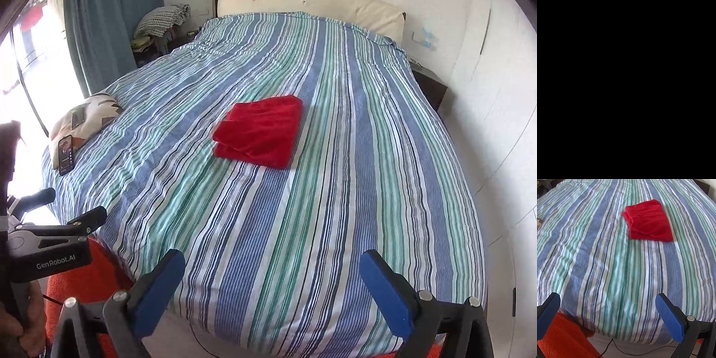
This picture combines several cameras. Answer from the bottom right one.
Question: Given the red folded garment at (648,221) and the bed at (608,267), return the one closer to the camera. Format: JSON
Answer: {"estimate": "bed"}

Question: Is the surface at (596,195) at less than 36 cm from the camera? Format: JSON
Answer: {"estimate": false}

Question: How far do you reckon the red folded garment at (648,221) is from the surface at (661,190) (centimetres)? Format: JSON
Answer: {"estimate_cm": 50.5}

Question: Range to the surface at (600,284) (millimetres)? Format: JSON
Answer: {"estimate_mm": 339}

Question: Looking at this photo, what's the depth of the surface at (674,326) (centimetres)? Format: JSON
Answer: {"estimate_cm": 7.6}

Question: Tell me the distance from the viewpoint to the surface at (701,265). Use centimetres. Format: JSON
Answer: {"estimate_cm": 37.4}

